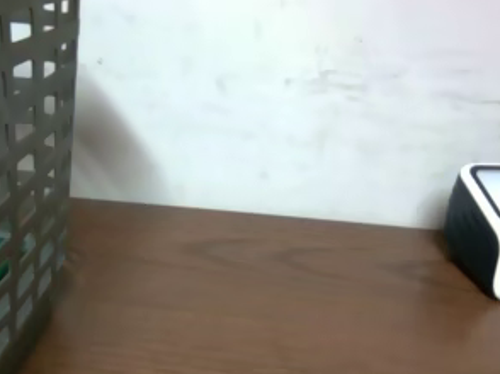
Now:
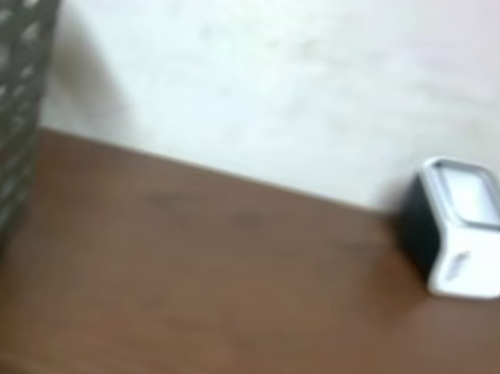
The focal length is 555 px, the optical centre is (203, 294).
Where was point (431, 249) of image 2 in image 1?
[485, 256]
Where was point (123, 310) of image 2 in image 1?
[173, 360]
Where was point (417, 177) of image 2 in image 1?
[457, 187]
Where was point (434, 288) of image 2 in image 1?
[498, 294]
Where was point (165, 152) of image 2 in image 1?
[198, 202]
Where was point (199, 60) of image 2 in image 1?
[218, 109]
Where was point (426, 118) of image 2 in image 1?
[454, 127]
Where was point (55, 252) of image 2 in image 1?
[100, 312]
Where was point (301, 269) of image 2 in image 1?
[350, 296]
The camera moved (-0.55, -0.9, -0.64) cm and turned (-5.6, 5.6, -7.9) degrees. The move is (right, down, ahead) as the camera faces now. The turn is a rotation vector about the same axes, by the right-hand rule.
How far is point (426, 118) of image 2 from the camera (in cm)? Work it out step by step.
Same point in image 1: (454, 127)
Lens distortion: small
Without the rotation = (454, 127) rotated by (5.6, -5.6, 7.9) degrees = (422, 107)
Shift in y = 107 - 118 = -11 px
Pixels from centre = 107 - 294 = -187 px
Depth = (focal length * move down - pixels from centre * move ahead) / shift = (555 * (-0.9) - (-187) * (-0.64)) / (-11) = (-499.5 - 119.68) / (-11) = -619.18 / (-11) = 56.3 cm
